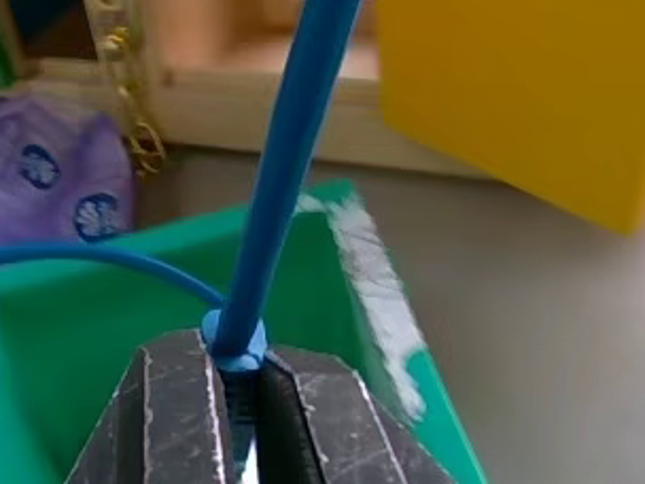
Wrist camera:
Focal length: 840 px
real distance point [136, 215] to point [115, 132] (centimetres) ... 3.8
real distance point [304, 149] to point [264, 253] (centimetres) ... 1.2
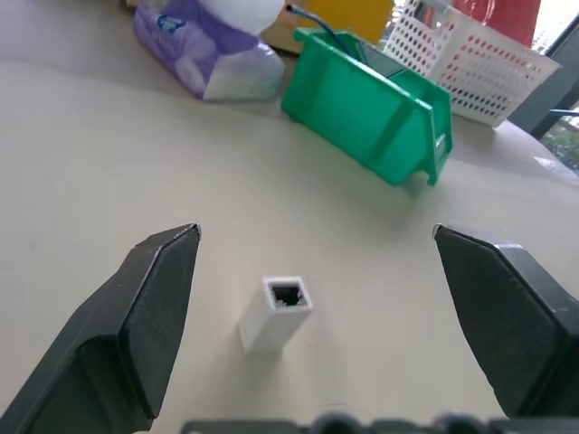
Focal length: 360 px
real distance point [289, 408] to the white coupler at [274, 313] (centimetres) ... 4.4
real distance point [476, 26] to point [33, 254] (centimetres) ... 55.9
